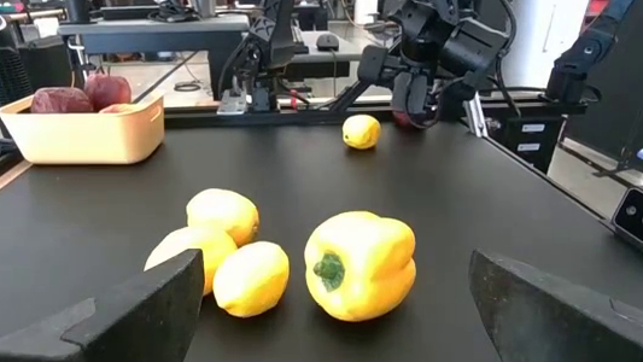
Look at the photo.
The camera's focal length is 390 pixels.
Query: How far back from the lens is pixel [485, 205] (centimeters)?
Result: 47.4 cm
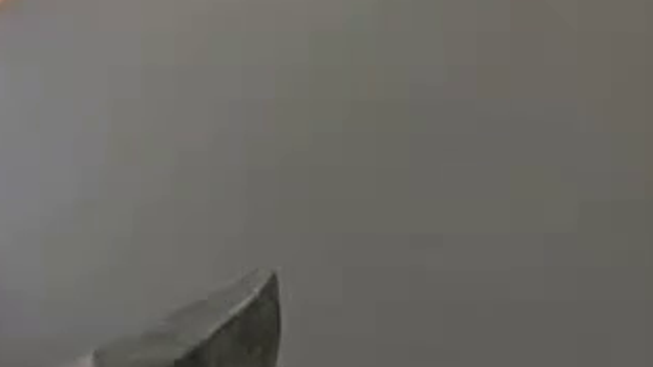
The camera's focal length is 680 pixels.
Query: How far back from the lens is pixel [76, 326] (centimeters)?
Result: 28.0 cm
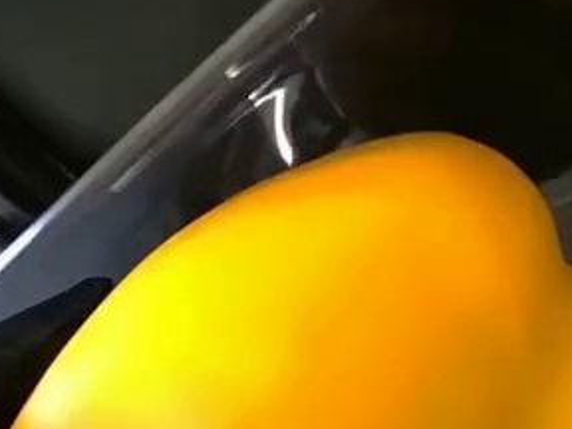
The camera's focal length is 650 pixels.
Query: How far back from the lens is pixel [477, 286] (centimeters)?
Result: 6.5 cm
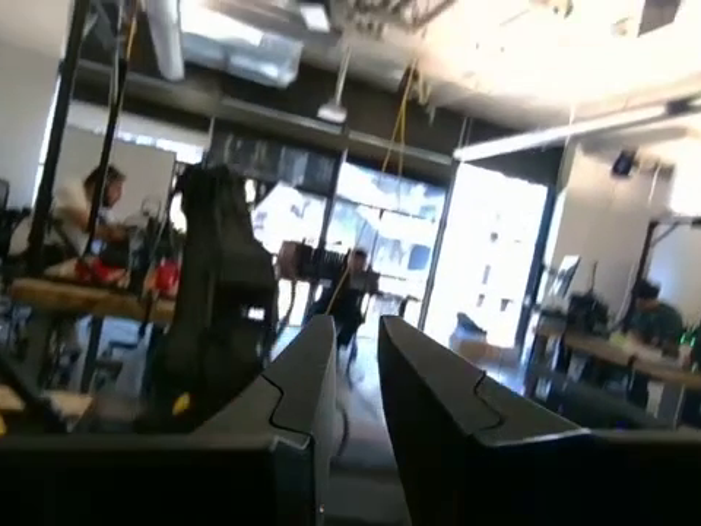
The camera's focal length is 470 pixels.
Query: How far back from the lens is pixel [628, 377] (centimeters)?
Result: 305.1 cm
